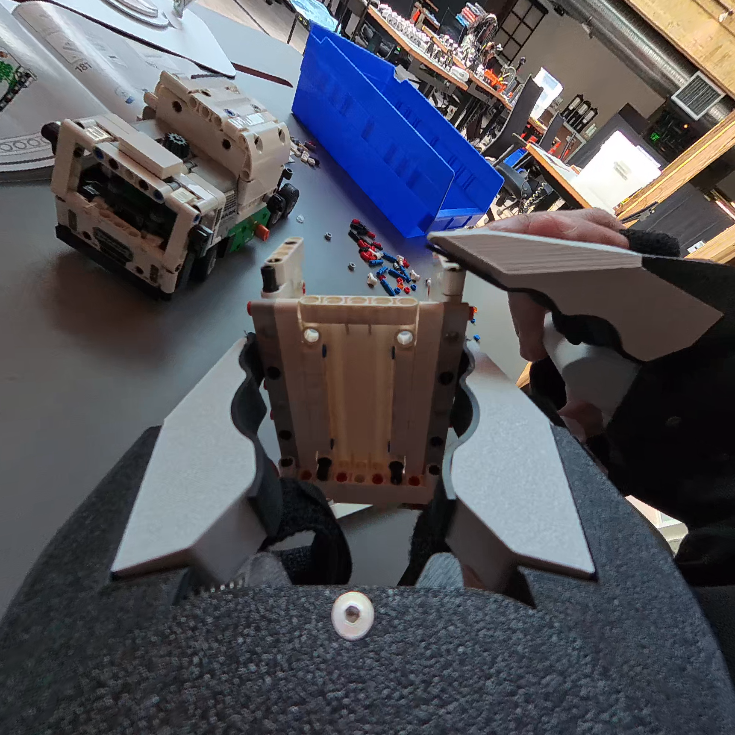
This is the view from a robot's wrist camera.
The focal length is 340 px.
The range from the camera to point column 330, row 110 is 478 millimeters.
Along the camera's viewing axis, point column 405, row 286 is 414 millimeters out.
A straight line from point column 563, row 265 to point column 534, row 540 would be 82 millimeters long.
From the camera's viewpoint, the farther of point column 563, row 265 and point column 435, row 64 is point column 435, row 64.
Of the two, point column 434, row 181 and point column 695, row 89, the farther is point column 695, row 89.
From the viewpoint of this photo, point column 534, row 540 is 64 millimeters away.
